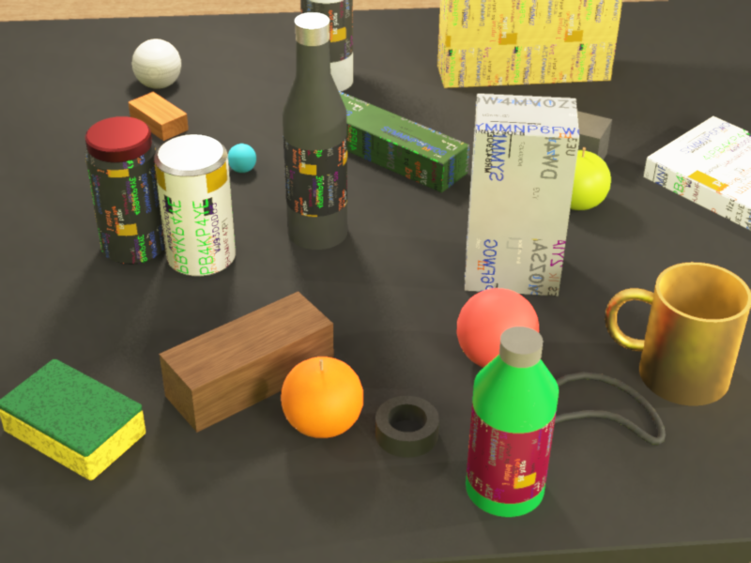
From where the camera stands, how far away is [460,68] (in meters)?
1.412

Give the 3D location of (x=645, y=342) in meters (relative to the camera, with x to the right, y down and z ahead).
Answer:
(0.230, 0.052, 1.023)

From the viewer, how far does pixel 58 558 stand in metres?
0.882

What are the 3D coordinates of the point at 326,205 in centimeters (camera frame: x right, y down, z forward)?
(-4.7, -7.3, 114.5)

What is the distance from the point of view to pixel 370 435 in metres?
0.982

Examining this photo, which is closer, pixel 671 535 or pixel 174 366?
pixel 671 535

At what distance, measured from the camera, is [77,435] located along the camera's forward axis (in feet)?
3.063

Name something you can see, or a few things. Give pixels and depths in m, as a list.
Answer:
- sponge (72,418): 0.948 m

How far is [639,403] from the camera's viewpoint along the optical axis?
1.011 meters

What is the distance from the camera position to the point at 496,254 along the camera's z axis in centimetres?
109.9

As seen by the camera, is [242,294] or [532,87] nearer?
[242,294]

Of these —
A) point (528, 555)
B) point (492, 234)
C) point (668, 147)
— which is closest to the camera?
point (528, 555)

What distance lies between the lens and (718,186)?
4.023 ft

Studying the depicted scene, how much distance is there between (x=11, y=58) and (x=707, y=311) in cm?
90.6

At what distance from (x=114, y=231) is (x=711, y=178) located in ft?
1.984

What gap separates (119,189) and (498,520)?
18.08 inches

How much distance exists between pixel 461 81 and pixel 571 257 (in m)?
0.343

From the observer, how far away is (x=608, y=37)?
1.406 m
